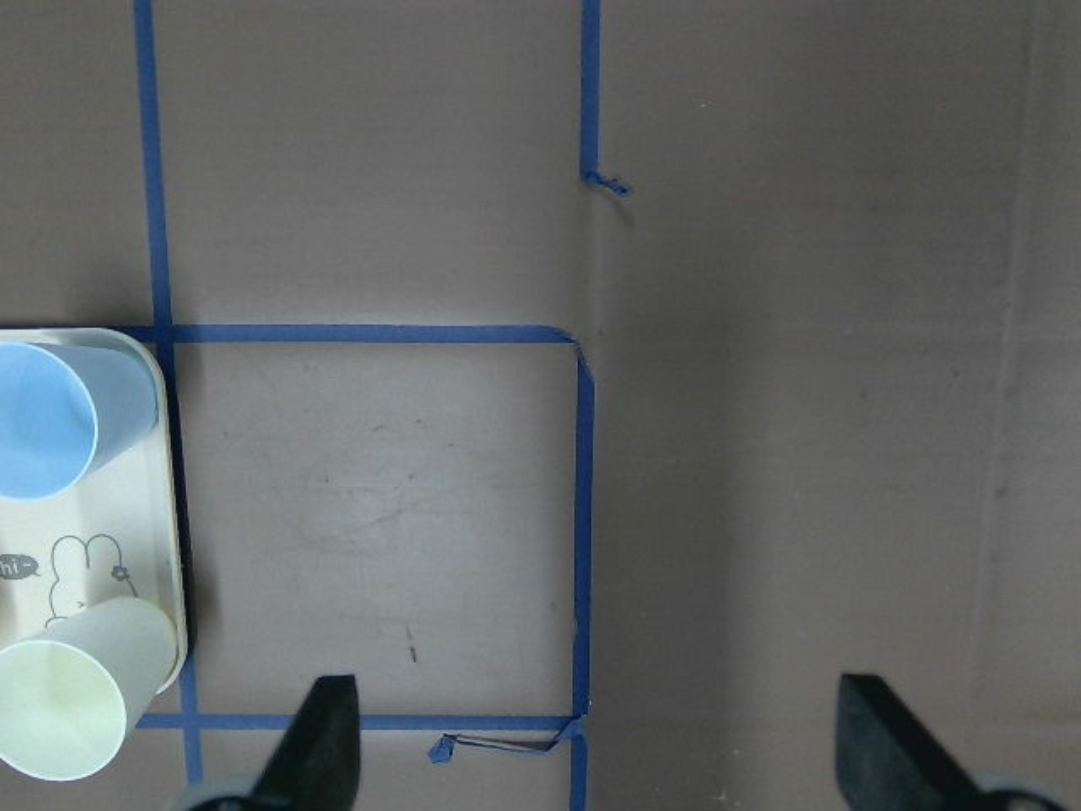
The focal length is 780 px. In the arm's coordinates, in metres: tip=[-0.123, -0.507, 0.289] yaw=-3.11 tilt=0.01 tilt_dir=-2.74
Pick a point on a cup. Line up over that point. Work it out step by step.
Cup: at (80, 680)
Spot straight below the gripper: (566, 451)
Gap right in the image ~ -0.288 m
Gap up in the image ~ -0.126 m
Image right, in the arm's axes = (cos(yaw), sin(yaw)) = (cos(-3.11), sin(-3.11)) = (-1.000, -0.032)
Image up, in the arm's axes = (-sin(yaw), cos(yaw)) = (0.032, -1.000)
Move = gap right * image right + gap up * image up = -0.288 * (-1.000, -0.032) + (-0.126) * (0.032, -1.000) = (0.284, 0.135) m
New position = tip + move = (-0.123, -0.507) + (0.284, 0.135) = (0.161, -0.372) m
Distance to move = sqrt(0.284**2 + 0.135**2) = 0.314 m
Already lined up (within 0.02 m)? 0.314 >= 0.02, so no
